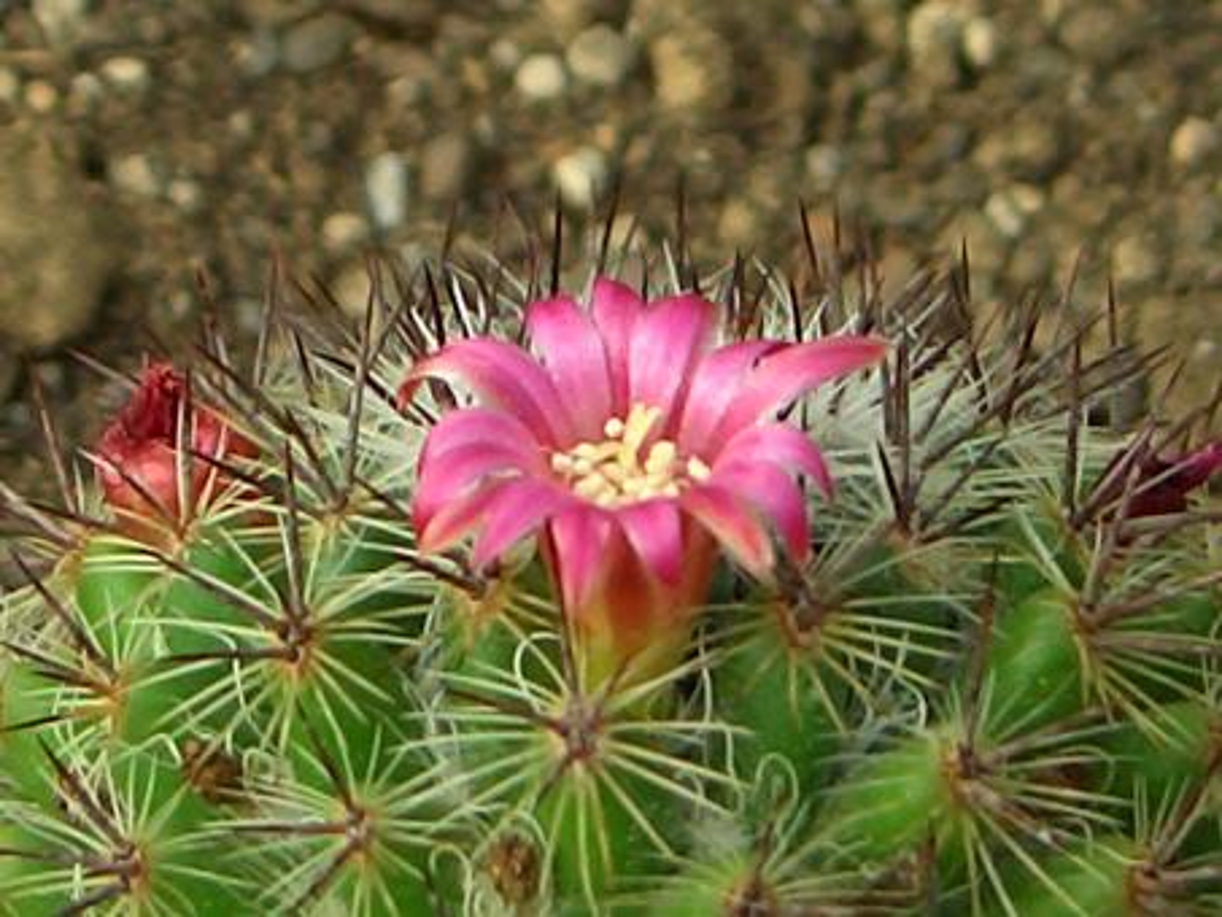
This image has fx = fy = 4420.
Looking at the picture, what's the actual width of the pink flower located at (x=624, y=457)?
That'd be about 2.0 cm.
